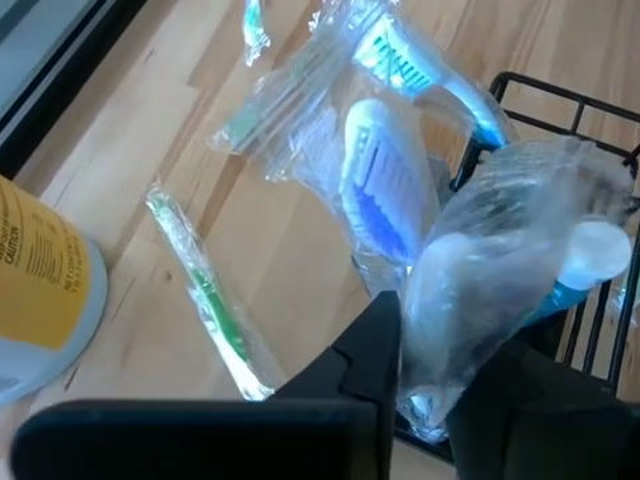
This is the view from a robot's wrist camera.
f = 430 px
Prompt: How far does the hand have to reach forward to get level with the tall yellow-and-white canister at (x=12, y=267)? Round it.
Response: 7 cm.

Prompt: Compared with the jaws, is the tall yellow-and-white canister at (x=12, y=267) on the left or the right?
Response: Left.

